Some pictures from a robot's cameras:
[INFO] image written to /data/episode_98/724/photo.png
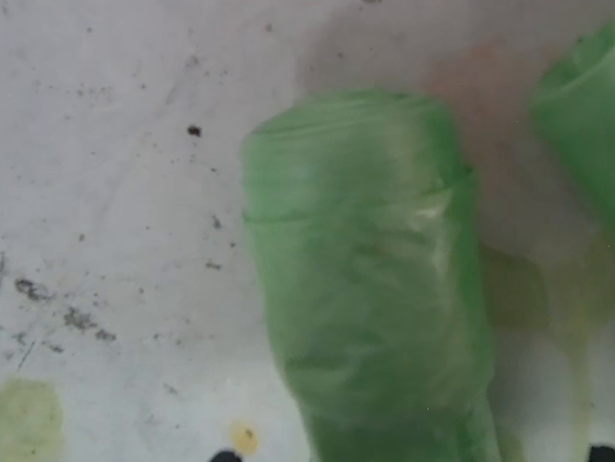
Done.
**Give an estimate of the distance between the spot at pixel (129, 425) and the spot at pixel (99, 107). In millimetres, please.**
71 millimeters

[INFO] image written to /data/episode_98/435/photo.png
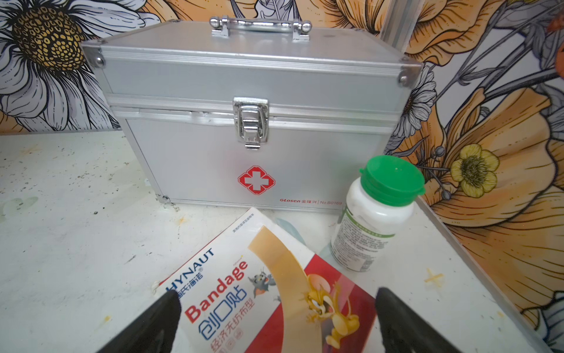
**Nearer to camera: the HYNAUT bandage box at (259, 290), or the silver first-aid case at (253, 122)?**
The HYNAUT bandage box

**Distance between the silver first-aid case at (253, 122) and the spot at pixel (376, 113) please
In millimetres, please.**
102 millimeters

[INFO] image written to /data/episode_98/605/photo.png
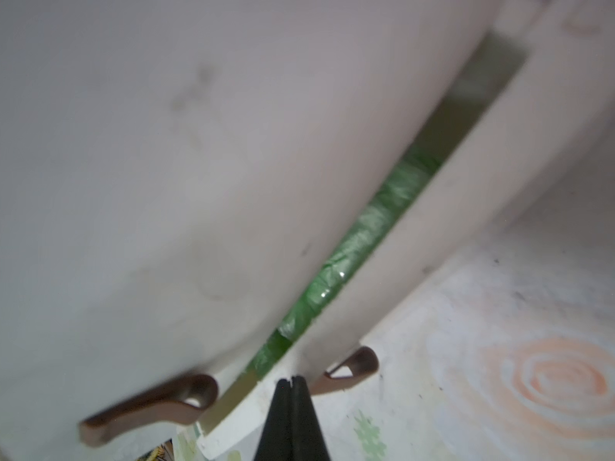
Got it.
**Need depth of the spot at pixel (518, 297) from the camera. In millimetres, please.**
114 millimeters

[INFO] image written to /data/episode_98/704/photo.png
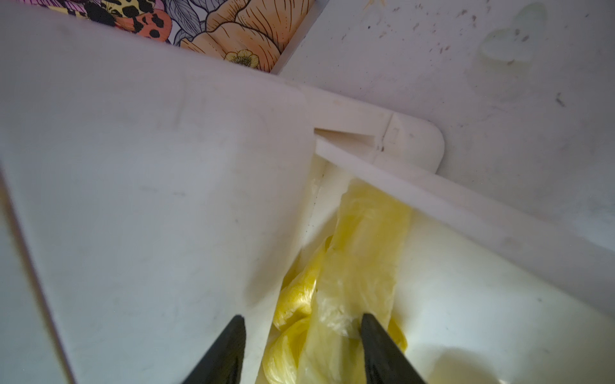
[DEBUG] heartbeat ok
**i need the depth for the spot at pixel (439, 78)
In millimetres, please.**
188 millimeters

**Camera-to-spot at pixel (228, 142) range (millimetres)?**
68 millimeters

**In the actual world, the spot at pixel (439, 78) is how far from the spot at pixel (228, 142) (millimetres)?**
204 millimeters

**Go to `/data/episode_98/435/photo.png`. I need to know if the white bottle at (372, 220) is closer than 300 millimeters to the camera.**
Yes

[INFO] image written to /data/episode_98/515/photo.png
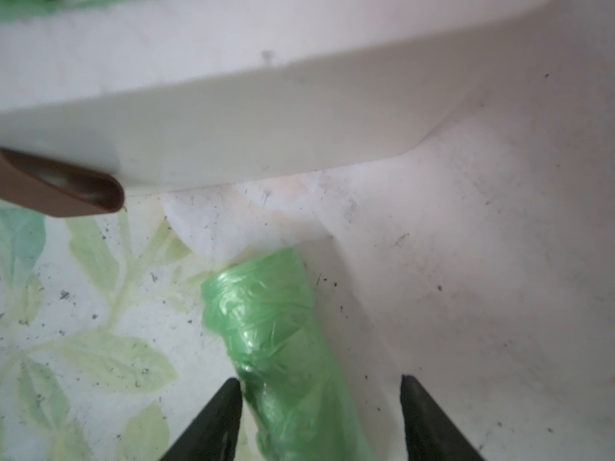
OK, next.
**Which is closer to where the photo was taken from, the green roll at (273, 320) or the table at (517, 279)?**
The green roll

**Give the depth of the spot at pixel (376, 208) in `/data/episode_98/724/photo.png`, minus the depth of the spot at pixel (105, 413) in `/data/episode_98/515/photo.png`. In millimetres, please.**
-46 millimeters

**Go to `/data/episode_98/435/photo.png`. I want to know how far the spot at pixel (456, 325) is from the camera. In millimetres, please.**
176 millimeters

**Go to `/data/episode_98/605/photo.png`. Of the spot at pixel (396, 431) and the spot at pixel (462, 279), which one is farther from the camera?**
The spot at pixel (396, 431)

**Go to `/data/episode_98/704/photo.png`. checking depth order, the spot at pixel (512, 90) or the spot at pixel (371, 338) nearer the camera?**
The spot at pixel (371, 338)

